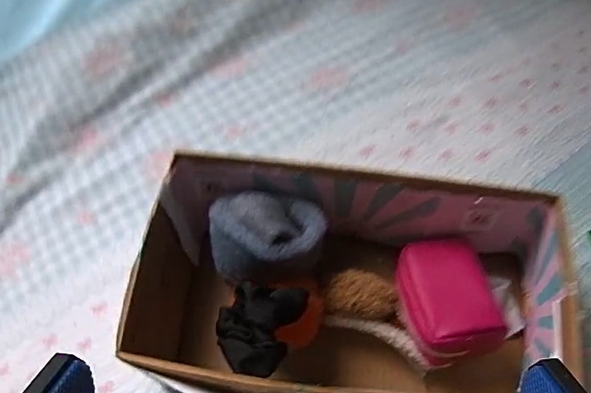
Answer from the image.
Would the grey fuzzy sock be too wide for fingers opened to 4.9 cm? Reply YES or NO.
YES
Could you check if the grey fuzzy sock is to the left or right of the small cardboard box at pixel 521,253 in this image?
Left
